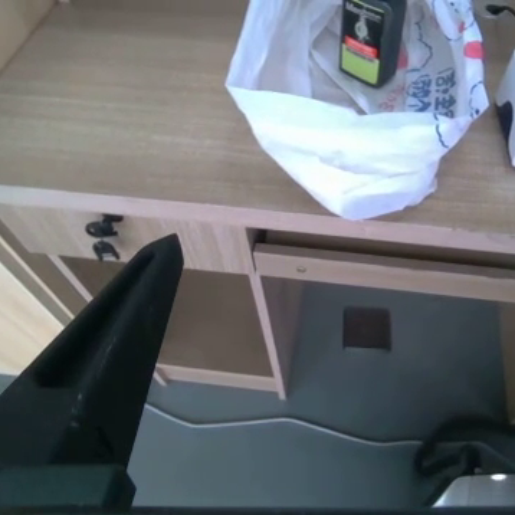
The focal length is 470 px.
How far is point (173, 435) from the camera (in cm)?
103.7
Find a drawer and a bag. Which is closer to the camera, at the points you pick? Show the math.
Drawer: at (49, 229), depth ~ 53.9 cm
Bag: at (358, 138), depth ~ 40.6 cm
Comparison: 40.6 < 53.9
Closer to the camera: bag
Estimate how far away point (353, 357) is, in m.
1.128
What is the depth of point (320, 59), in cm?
56.6
